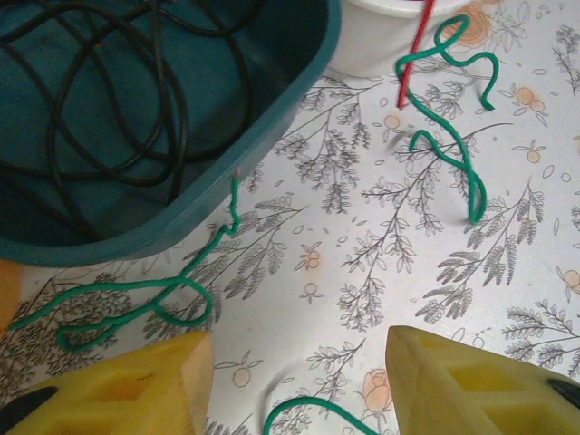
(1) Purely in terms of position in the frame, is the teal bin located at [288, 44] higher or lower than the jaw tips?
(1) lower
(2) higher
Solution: (2)
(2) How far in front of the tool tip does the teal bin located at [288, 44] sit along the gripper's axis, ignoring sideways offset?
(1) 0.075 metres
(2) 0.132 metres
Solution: (2)
